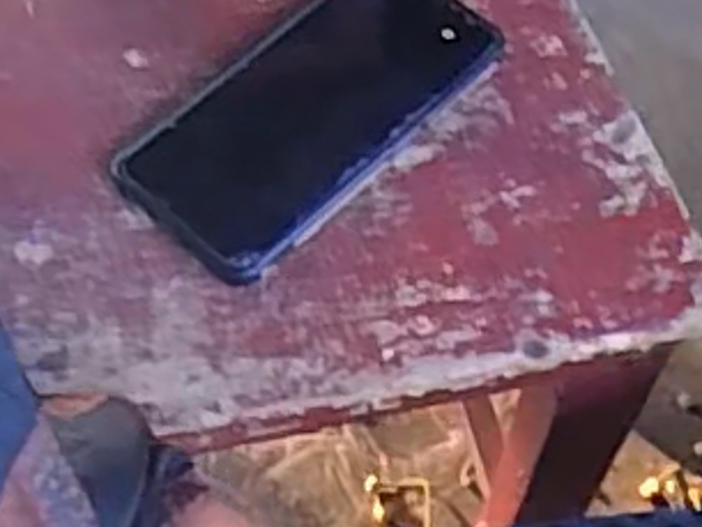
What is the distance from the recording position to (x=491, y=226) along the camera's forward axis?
561 millimetres

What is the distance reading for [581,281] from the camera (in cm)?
54.0

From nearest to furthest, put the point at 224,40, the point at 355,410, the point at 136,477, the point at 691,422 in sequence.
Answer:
1. the point at 136,477
2. the point at 355,410
3. the point at 224,40
4. the point at 691,422

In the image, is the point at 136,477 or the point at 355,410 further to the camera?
the point at 355,410

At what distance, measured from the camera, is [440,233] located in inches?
21.85

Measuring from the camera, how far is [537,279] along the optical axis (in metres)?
0.539

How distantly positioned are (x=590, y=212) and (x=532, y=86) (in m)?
0.074

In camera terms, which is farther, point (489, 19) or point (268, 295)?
point (489, 19)

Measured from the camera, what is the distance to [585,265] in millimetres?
547

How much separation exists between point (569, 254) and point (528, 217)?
2.6cm

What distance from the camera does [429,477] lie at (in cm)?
105.0

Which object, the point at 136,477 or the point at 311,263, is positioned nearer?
the point at 136,477

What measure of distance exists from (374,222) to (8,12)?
0.198 metres

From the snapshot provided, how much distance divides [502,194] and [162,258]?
0.148 metres

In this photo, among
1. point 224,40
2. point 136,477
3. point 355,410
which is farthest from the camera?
point 224,40

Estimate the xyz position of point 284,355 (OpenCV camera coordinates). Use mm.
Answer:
(-26, 36, 517)

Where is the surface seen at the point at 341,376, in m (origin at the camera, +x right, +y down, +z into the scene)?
(-0.003, 0.044, 0.510)

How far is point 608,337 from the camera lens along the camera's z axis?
1.744 feet

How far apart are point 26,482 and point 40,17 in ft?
1.118

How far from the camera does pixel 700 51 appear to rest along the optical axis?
1.428 metres

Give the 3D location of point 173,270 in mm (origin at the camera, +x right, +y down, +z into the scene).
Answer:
(-71, 3, 533)

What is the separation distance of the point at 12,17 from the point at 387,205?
19.5 cm

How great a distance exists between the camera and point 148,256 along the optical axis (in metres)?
0.535
